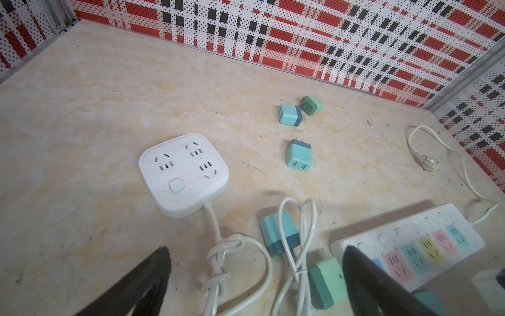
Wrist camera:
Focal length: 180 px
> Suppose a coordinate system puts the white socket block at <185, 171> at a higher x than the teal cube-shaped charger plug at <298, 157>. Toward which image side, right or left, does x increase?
Left.
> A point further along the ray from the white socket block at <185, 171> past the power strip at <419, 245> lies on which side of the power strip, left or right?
Right.
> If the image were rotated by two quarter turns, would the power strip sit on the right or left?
Left.
